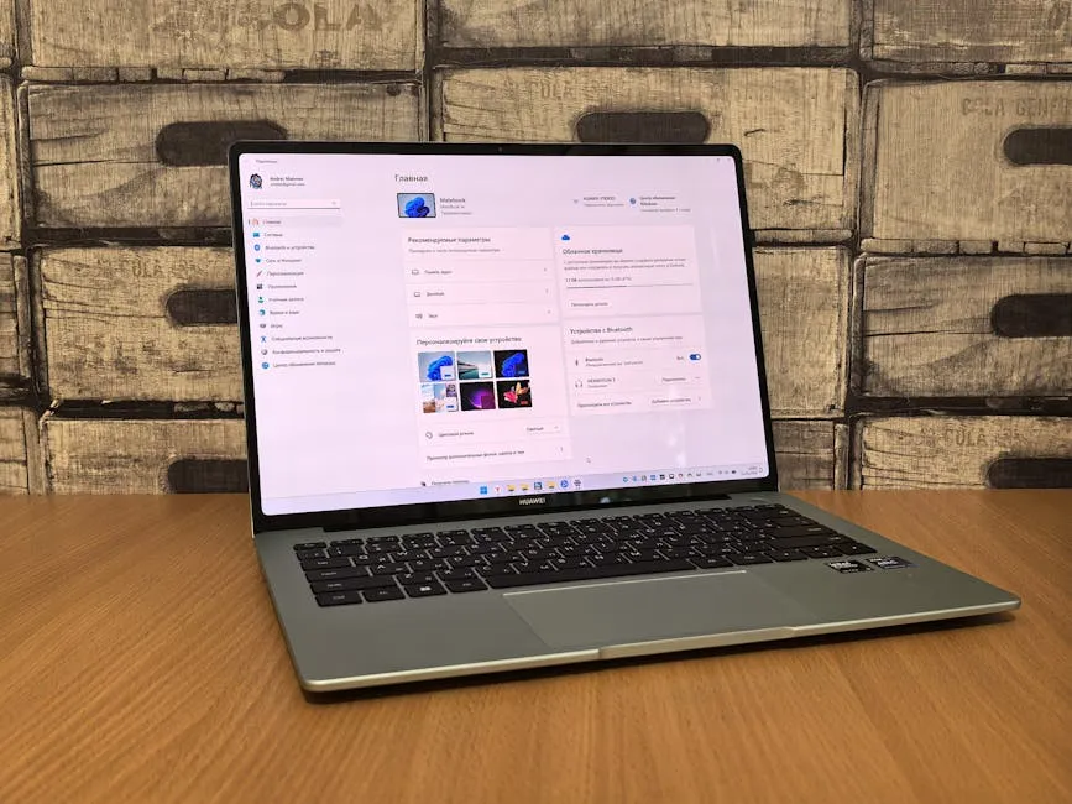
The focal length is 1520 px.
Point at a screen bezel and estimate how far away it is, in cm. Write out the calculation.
Position in the image: (481, 505)
Edge pixels: (240, 330), (763, 382)
Apparent size = √((763 − 240)² + (382 − 330)²) = 526 px
Real size ≈ 26.5 cm
Distance from the camera = focal length × real size / apparent size = 1520 × 26.5 / 526 = 76.6 cm
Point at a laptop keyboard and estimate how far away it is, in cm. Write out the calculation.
Position in the image: (561, 554)
Edge pixels: (304, 569), (873, 549)
Apparent size = √((873 − 304)² + (569 − 549)²) = 569 px
Real size ≈ 26.1 cm
Distance from the camera = focal length × real size / apparent size = 1520 × 26.1 / 569 = 69.7 cm
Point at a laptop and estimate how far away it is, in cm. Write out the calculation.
Position in the image: (527, 414)
Edge pixels: (236, 254), (1015, 606)
Apparent size = √((1015 − 236)² + (606 − 254)²) = 855 px
Real size ≈ 43.2 cm
Distance from the camera = focal length × real size / apparent size = 1520 × 43.2 / 855 = 76.8 cm
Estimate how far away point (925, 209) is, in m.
0.864
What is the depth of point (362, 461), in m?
0.758
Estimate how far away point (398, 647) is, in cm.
58.9
